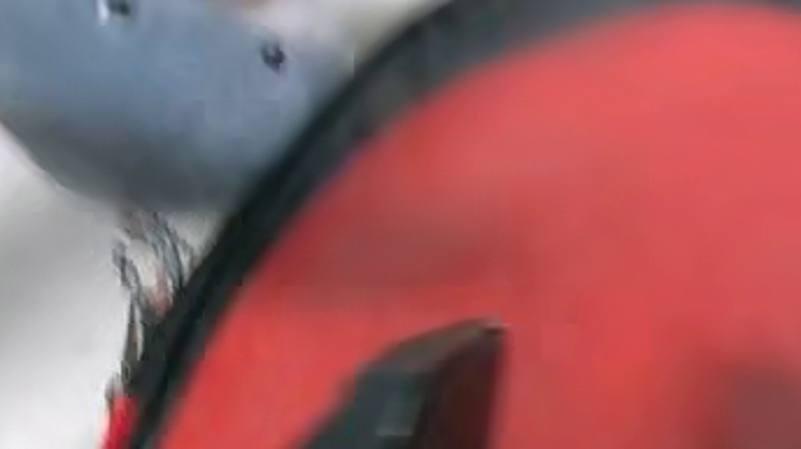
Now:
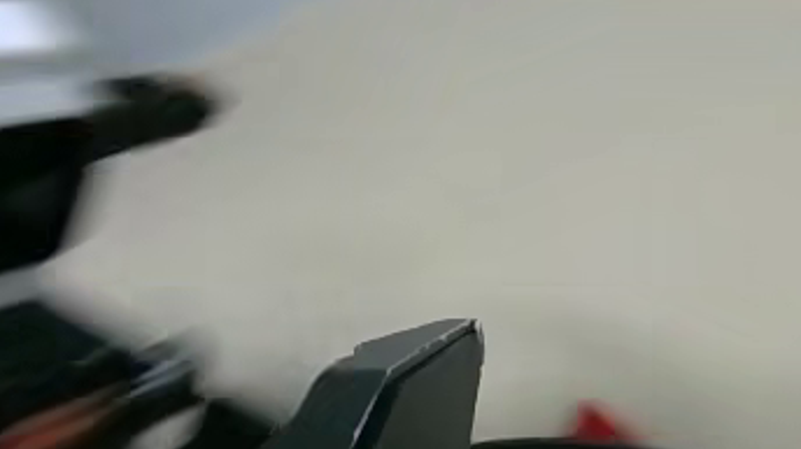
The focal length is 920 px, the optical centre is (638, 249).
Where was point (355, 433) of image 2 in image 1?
on the gripper
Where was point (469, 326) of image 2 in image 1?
on the gripper
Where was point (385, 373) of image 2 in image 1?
on the gripper
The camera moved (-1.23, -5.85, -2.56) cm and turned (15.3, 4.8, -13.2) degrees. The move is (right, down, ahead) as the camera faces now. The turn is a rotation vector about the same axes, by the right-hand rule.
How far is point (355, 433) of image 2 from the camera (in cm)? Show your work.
In image 1: it moves with the camera, so can't triangulate
Depth by eye ≈ 7.0 cm
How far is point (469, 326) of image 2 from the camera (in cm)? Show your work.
In image 1: it moves with the camera, so can't triangulate
Depth by eye ≈ 10.2 cm
